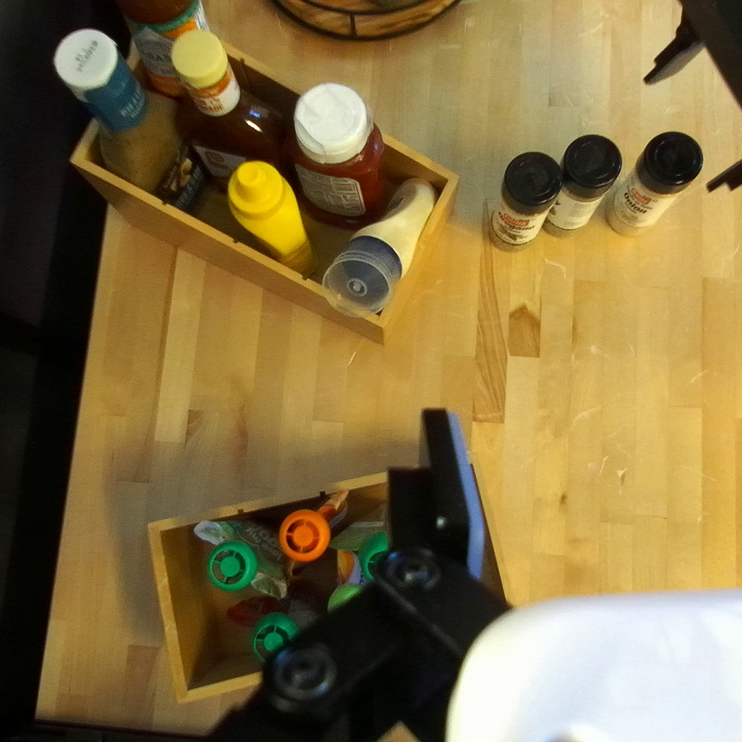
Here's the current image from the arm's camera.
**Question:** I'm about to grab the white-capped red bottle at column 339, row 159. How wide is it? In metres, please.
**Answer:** 0.068 m

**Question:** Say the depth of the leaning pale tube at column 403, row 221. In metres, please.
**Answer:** 0.568 m

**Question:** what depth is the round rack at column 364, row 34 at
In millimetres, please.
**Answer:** 679 mm

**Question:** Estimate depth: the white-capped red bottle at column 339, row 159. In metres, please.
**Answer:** 0.524 m

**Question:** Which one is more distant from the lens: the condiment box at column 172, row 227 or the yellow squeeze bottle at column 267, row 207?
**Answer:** the condiment box

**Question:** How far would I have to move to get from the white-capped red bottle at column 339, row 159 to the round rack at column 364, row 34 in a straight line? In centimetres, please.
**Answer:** 22.8 cm

